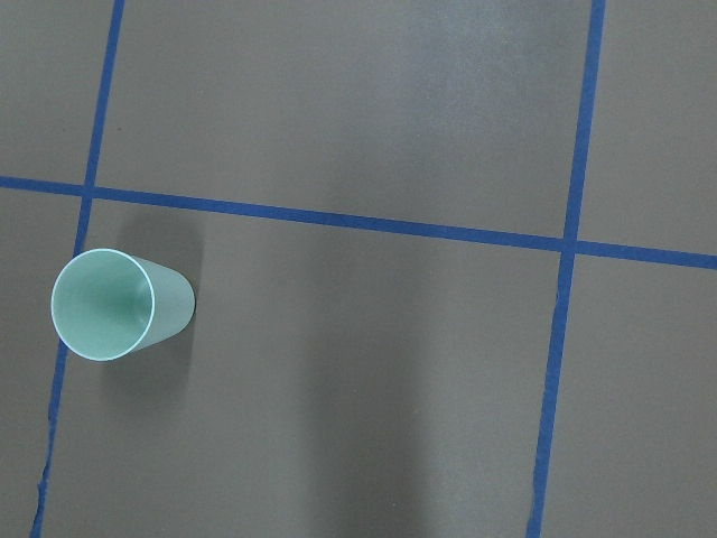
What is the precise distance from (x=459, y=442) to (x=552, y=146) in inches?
9.33

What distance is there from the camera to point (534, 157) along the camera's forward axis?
39.6cm

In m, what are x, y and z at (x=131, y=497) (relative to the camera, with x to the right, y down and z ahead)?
(-0.190, 0.192, 0.430)

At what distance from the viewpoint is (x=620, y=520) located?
14.77 inches

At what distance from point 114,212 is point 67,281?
0.10 m

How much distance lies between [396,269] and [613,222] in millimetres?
166

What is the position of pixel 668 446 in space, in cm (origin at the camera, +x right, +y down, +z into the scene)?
(22.4, 13.0, 37.3)

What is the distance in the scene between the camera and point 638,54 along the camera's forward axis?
15.30 inches

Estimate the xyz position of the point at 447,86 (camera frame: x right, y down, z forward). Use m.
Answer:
(0.070, -0.143, 0.409)

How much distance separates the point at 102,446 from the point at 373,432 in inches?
9.13

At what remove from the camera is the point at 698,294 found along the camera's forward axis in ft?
1.23

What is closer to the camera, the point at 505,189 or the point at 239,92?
the point at 505,189

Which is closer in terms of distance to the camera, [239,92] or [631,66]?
[631,66]

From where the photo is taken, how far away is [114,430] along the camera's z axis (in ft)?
1.43

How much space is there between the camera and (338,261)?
41.5 centimetres

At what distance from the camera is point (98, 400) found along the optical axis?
43.9 centimetres

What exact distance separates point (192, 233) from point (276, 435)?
0.18 meters

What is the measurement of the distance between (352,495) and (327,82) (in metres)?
0.33

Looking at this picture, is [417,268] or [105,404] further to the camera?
[105,404]

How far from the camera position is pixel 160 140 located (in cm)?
44.3

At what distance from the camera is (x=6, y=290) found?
458mm
